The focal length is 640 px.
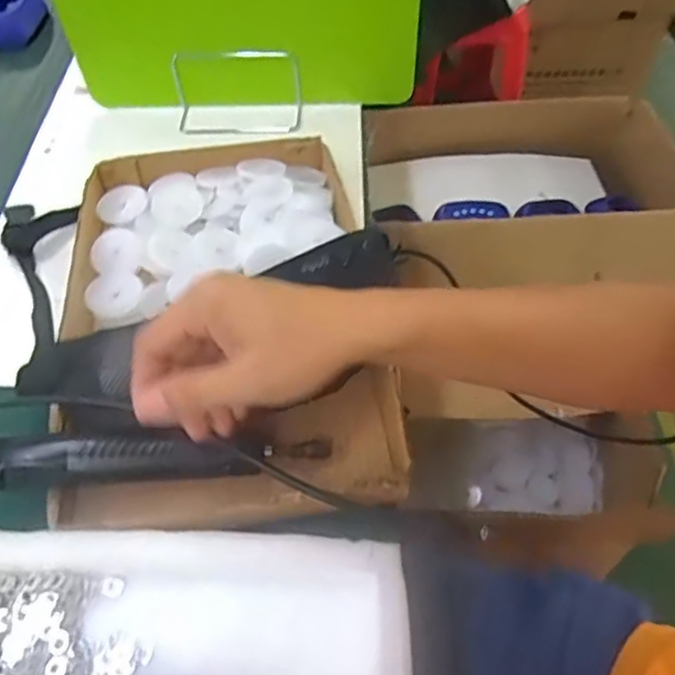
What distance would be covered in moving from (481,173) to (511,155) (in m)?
0.07

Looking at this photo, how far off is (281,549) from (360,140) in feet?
1.69

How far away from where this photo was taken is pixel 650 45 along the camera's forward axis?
71.18 inches

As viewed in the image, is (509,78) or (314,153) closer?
(314,153)

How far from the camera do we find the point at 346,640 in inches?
15.30

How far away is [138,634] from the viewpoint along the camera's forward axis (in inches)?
15.74

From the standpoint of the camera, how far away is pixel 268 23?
72.9cm

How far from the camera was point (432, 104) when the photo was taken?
1.37 meters

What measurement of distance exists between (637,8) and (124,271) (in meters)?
1.68

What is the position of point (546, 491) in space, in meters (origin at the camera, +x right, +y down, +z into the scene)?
(0.366, 0.268, 1.110)

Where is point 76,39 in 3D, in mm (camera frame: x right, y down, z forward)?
(-298, -341, 727)

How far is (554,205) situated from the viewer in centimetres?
128.9

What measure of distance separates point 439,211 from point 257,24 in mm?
656

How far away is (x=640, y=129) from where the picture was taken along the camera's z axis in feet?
4.45

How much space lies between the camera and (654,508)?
2.474ft

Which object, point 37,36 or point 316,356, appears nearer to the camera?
point 316,356

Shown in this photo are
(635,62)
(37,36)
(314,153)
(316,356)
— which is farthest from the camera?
(635,62)

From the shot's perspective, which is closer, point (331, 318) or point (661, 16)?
point (331, 318)

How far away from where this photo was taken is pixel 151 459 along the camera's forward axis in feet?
1.48

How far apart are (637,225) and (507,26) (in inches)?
22.64

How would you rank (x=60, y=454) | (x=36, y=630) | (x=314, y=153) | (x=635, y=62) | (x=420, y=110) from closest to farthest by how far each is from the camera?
1. (x=36, y=630)
2. (x=60, y=454)
3. (x=314, y=153)
4. (x=420, y=110)
5. (x=635, y=62)

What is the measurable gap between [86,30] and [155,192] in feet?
0.75

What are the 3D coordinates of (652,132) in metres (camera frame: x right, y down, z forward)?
(0.670, -0.437, 1.353)
